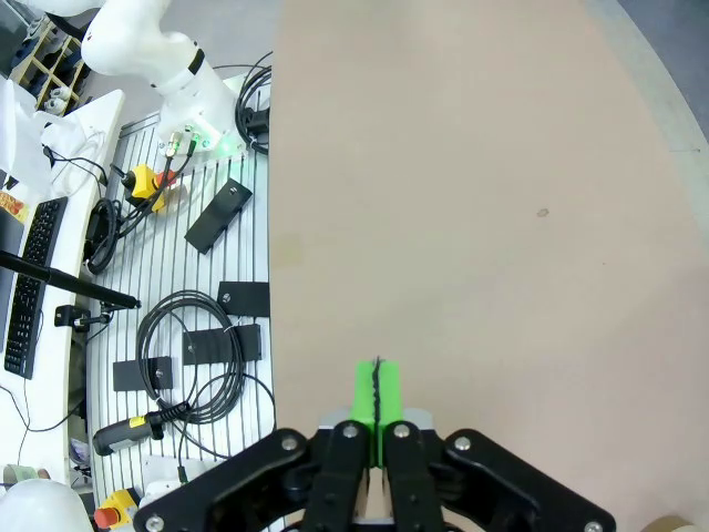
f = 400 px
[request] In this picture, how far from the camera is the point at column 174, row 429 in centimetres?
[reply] About 62.2 cm from the camera.
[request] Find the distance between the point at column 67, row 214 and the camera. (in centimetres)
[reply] Roughly 76.1 cm.
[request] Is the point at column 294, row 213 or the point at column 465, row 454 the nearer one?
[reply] That's the point at column 465, row 454.
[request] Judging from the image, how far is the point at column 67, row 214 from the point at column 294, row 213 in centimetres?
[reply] They're about 65.1 cm apart.
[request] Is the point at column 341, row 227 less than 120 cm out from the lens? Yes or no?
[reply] Yes
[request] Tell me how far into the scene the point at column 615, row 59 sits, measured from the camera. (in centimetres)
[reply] About 48.8 cm.
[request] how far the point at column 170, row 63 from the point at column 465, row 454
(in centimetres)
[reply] Close to 71.8 cm.
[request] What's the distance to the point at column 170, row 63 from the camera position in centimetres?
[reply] That's 56.4 cm.
